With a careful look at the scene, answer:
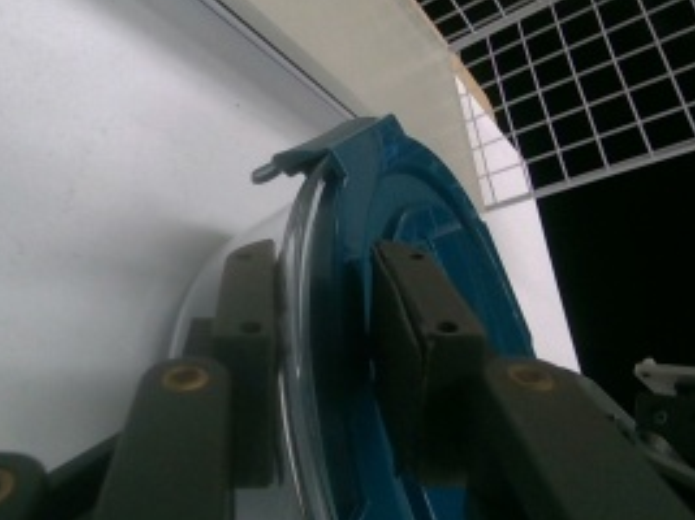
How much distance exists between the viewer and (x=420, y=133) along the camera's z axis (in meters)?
0.36

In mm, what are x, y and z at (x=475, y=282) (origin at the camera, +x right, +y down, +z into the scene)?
(45, 8, 210)

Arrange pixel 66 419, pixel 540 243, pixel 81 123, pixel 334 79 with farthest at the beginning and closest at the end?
pixel 540 243, pixel 334 79, pixel 81 123, pixel 66 419

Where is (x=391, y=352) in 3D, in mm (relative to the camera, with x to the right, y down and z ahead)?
(7, 14, 89)

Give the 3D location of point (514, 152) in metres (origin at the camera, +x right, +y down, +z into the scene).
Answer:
(0.180, -0.119, 0.649)

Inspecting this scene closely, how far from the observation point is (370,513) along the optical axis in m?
0.09

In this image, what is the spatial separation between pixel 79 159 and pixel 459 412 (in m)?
0.12

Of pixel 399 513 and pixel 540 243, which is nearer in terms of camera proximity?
pixel 399 513

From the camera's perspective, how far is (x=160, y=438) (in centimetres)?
5.8

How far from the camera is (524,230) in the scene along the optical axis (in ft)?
1.98

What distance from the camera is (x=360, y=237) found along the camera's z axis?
0.12m

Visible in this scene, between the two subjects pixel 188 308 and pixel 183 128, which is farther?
pixel 183 128

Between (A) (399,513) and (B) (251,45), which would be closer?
(A) (399,513)

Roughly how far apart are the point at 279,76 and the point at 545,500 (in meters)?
0.22

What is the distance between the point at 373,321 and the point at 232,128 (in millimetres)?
132

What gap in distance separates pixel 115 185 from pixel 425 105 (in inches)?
10.90

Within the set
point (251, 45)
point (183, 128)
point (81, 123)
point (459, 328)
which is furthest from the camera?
point (251, 45)

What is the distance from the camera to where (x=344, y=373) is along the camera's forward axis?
3.67 inches

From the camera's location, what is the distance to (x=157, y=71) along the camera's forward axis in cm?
17.8

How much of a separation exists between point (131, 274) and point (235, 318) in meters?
0.08

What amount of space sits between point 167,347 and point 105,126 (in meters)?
0.07

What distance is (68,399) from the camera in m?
0.12

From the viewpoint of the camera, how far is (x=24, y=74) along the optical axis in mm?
132
